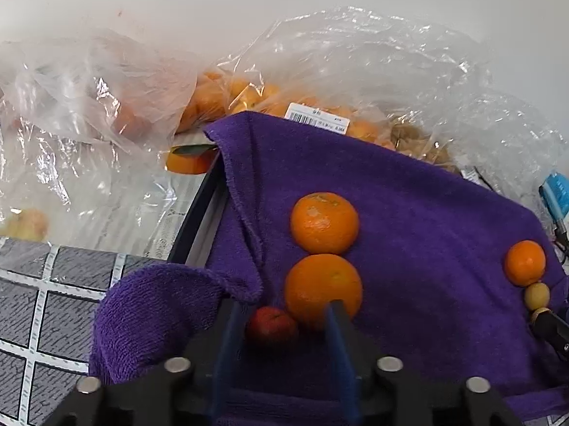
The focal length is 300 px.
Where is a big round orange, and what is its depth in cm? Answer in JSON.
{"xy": [323, 286], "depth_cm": 13.6}
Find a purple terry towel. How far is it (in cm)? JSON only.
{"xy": [425, 234], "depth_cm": 22.2}
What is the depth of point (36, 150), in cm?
14.8
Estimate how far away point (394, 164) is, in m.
0.24
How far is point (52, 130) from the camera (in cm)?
15.4
